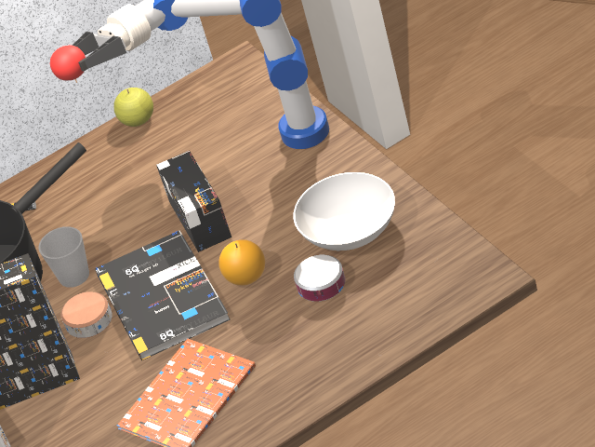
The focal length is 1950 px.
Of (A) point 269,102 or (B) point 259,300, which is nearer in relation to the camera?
(B) point 259,300

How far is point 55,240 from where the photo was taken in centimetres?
348.8

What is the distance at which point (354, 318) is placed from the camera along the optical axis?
10.765 feet

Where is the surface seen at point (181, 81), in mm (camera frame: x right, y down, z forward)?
(-229, -280, 3850)

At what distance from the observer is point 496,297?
3.246 metres

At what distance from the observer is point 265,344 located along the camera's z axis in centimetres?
328.4

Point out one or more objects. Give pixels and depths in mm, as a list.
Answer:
- box (193, 201): 3436 mm

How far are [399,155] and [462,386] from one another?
0.800m

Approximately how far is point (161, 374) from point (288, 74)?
610mm

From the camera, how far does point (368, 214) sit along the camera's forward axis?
3451 mm

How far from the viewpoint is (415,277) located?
10.892 feet

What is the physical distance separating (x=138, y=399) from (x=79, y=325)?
20.3 cm

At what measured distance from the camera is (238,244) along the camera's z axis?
336.5 centimetres

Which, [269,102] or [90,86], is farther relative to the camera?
[90,86]

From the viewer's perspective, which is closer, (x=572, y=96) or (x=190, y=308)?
(x=190, y=308)

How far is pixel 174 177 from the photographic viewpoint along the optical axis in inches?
137.60

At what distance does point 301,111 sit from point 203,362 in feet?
1.850

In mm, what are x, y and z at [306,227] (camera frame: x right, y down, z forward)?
(16, 7, 3431)
